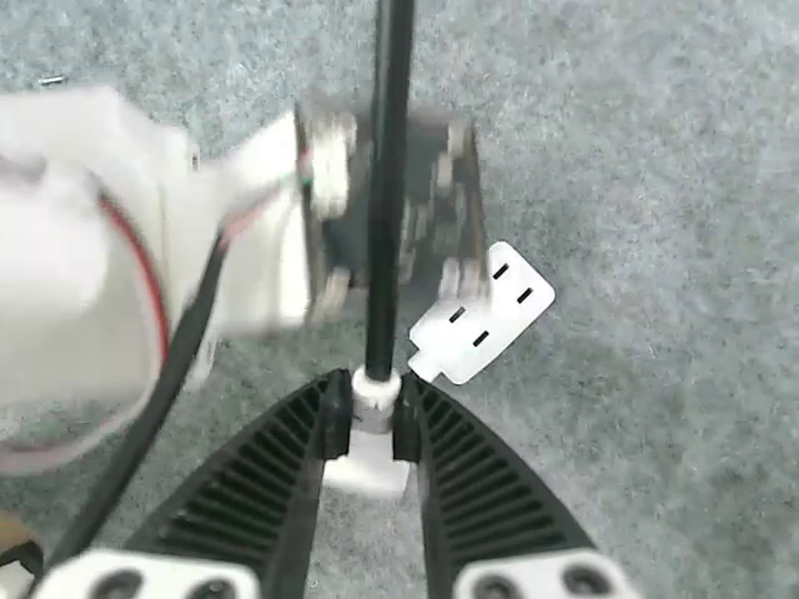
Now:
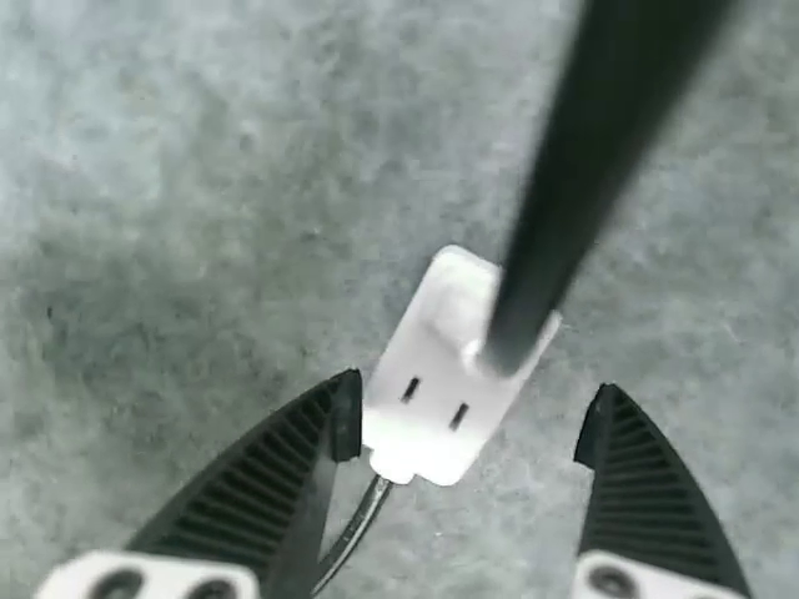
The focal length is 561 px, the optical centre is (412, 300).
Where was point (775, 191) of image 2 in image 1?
[692, 278]
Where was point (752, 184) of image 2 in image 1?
[680, 270]
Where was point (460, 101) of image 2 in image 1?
[535, 172]
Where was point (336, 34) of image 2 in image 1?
[480, 115]
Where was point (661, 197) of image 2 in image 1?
[629, 261]
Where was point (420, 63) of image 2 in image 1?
[520, 145]
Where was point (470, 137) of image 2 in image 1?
[534, 193]
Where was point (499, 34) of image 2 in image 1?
[566, 146]
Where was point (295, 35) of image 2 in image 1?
[458, 108]
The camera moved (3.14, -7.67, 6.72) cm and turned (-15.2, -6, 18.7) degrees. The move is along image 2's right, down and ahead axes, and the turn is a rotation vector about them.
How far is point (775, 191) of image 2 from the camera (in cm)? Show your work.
In image 1: (692, 278)
Lens distortion: small
Corrected for the turn = (692, 278) rotated by (15.2, 6, -18.7) degrees = (742, 6)
Shift in y = 6 − 191 = -185 px
Pixels from centre = 6 − 300 = -294 px
Depth = (focal length × move down − pixels from centre × move ahead) ÷ shift = (561 × (-7.67) − (-294) × 6.72) ÷ (-185) = (-4302.87 − (-1975.68)) ÷ (-185) = -2327.19 ÷ (-185) = 12.6 cm
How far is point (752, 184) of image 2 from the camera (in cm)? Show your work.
In image 1: (680, 270)
Lens distortion: small
Corrected for the turn = (680, 270) rotated by (15.2, 6, -18.7) degrees = (726, 2)
Shift in y = 2 − 184 = -182 px
Pixels from centre = 2 − 300 = -298 px
Depth = (focal length × move down − pixels from centre × move ahead) ÷ shift = (561 × (-7.67) − (-298) × 6.72) ÷ (-182) = (-4302.87 − (-2002.56)) ÷ (-182) = -2300.31 ÷ (-182) = 12.6 cm
